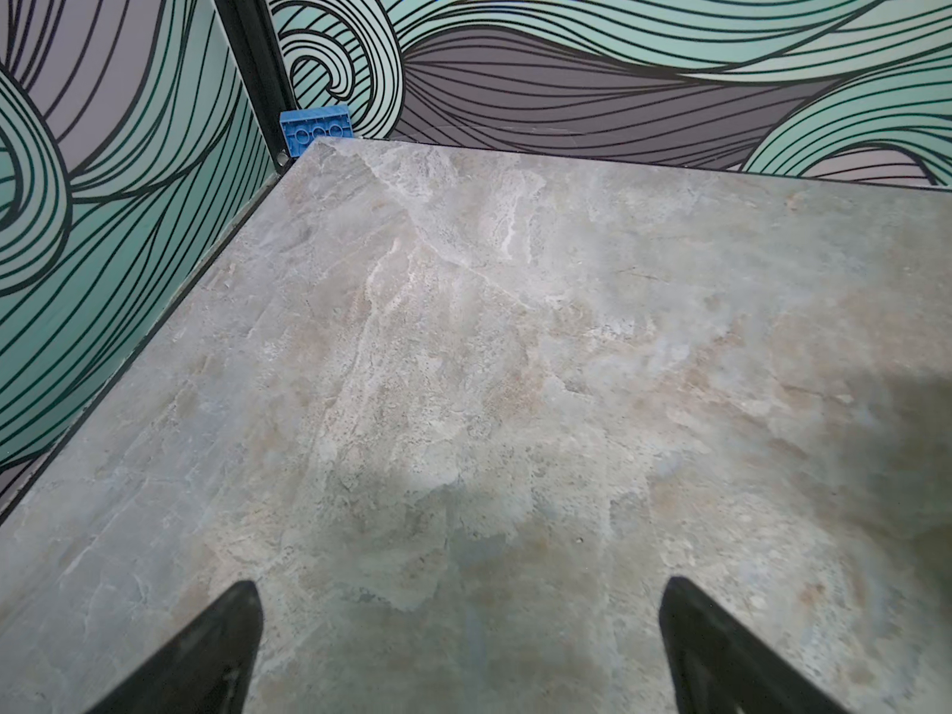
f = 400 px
what's the in-plane offset to the blue box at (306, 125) from the tool tip's line
Answer in metres. Answer in JSON. Use signs: + is right and down. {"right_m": -0.153, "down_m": -0.105}
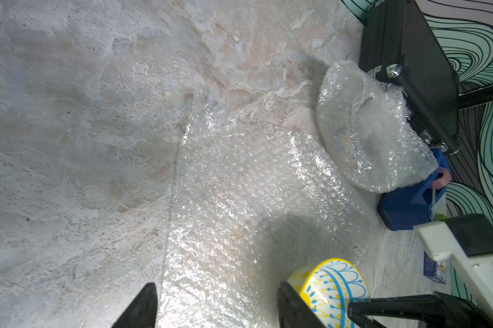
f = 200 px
what's the in-plane offset to the bubble wrap at (375, 147) from the tool tip's line
Answer in metres. Answer in JSON. Use signs: + is right and down. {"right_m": 0.194, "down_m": -0.010}
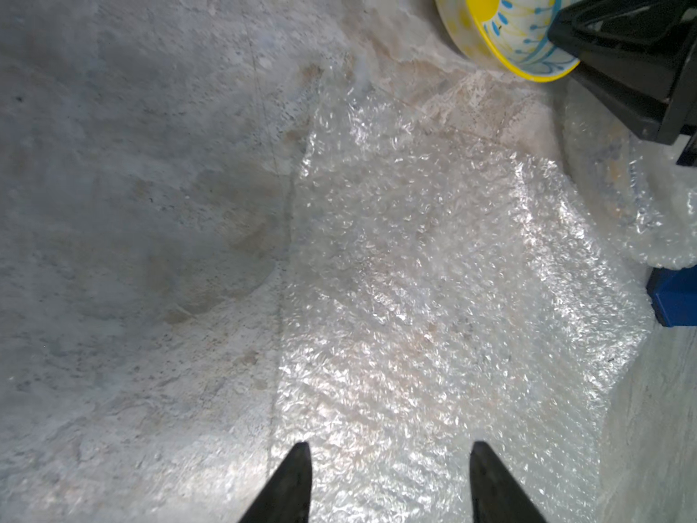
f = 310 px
what's the in-plane offset to the bowl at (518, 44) from the tool tip's line
Answer in metres. Answer in JSON. Count right and down as positive. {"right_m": 0.087, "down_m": -0.126}
